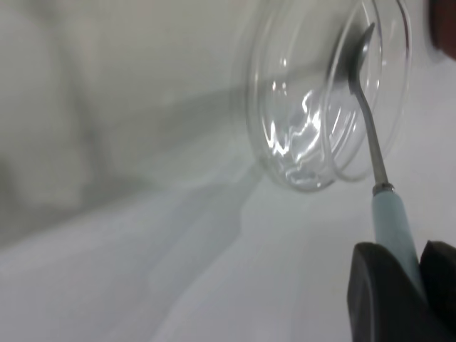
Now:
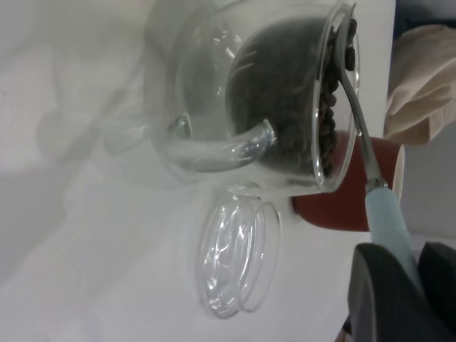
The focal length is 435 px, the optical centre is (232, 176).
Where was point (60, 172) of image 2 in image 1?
out of view
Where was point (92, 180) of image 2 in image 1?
out of view
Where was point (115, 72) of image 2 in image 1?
out of view
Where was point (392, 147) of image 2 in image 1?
out of view
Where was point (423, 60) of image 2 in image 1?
out of view
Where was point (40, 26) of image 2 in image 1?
out of view
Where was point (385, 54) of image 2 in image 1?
out of view
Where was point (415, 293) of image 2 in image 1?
on the gripper
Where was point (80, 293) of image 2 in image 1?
out of view
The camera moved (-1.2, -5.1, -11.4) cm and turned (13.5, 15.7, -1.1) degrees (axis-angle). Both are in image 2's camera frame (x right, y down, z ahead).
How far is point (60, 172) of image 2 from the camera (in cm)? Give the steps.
In image 1: out of view, so can't triangulate
Depth: about 16.5 cm
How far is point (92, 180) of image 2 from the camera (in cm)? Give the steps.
In image 1: out of view, so can't triangulate
Depth: about 18.0 cm
